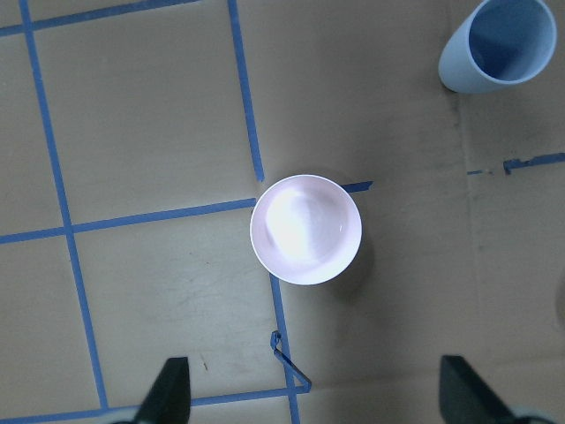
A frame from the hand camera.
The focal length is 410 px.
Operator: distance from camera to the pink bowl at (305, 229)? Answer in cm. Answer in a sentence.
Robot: The camera sees the pink bowl at (305, 229) at a depth of 47.8 cm.
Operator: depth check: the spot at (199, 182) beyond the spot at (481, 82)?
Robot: Yes.
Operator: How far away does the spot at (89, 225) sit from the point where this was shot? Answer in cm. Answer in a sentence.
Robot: In this image, the depth of the spot at (89, 225) is roughly 49.1 cm.
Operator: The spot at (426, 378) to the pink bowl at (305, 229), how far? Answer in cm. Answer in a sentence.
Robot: The direct distance between the spot at (426, 378) and the pink bowl at (305, 229) works out to 23.5 cm.
